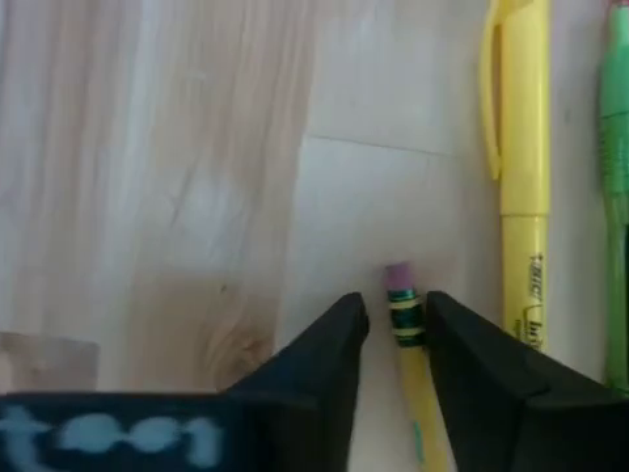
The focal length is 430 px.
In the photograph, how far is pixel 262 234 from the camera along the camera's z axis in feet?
0.33

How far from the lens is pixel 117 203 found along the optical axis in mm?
103

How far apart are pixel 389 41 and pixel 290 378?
7.6 cm

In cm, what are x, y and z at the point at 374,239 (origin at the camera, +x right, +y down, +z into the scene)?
(1.4, 0.1, 9.8)

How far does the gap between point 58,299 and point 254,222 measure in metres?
0.05

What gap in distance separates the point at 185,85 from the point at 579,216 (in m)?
0.10

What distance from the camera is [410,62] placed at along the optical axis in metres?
0.10

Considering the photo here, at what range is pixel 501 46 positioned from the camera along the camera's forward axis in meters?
0.09

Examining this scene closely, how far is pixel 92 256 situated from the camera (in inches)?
4.10

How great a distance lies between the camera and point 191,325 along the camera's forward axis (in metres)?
0.10

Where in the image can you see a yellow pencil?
(406, 361)

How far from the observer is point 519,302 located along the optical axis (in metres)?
0.09

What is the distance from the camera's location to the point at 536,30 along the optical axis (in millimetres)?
87

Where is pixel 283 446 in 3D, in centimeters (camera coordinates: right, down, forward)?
(-0.3, 1.8, 3.7)

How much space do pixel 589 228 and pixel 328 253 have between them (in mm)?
60
